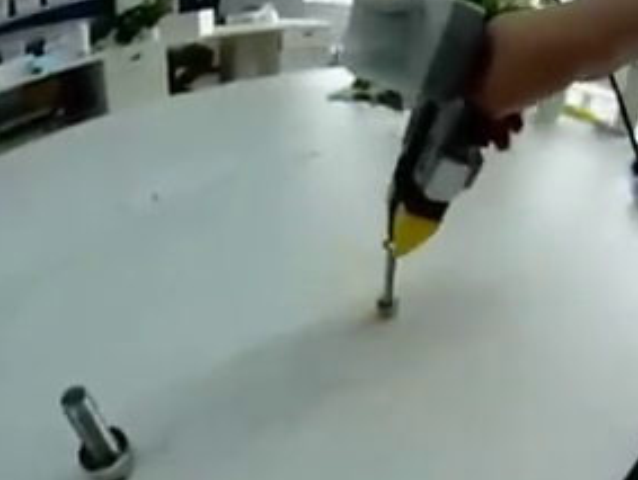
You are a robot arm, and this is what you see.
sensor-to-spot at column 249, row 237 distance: 50 centimetres
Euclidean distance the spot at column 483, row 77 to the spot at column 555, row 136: 76 centimetres
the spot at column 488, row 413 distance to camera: 29 centimetres
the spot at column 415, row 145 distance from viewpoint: 31 centimetres
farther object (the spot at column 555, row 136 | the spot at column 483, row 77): the spot at column 555, row 136
